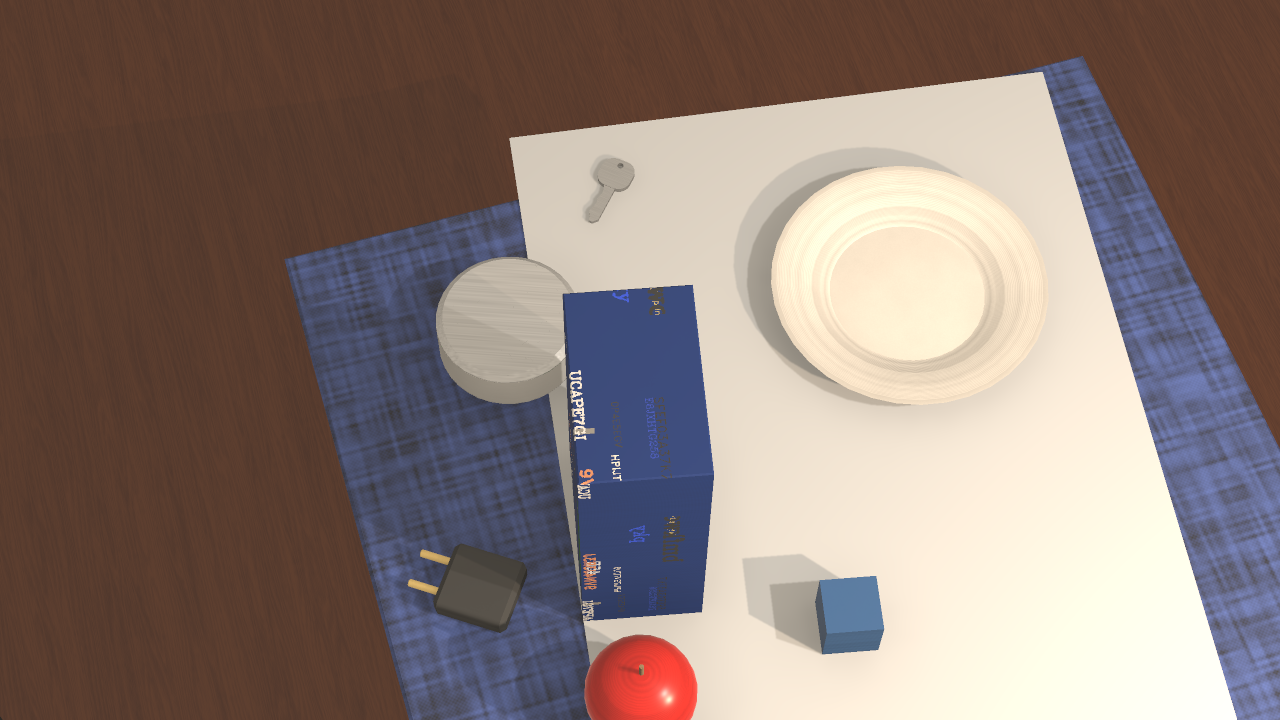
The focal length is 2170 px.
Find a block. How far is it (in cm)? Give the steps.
Location: (849, 615)
Opposite edges: (846, 578), (852, 651)
Apparent size = sqrt((852 - 846)^2 + (651 - 578)^2) = 73 px
Real size ≈ 4.1 cm
Depth = focal length * real size / apparent size = 2170 * 4.1 / 73 = 121.9 cm
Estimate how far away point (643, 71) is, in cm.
242.2
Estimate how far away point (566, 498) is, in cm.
125.1
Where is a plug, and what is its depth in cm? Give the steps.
Location: (476, 586)
Opposite edges: (455, 618), (477, 548)
Apparent size = sqrt((477 - 455)^2 + (618 - 548)^2) = 73 px
Real size ≈ 4.2 cm
Depth = focal length * real size / apparent size = 2170 * 4.2 / 73 = 124.8 cm
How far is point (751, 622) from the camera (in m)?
1.215
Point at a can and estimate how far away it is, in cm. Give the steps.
Location: (504, 330)
Opposite edges: (495, 402), (509, 257)
Apparent size = sqrt((509 - 495)^2 + (402 - 257)^2) = 146 px
Real size ≈ 8.7 cm
Depth = focal length * real size / apparent size = 2170 * 8.7 / 146 = 129.3 cm
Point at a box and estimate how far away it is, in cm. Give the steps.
Location: (638, 450)
Opposite edges: (570, 457), (710, 447)
Apparent size = sqrt((710 - 570)^2 + (457 - 447)^2) = 140 px
Real size ≈ 6.9 cm
Depth = focal length * real size / apparent size = 2170 * 6.9 / 140 = 107.0 cm
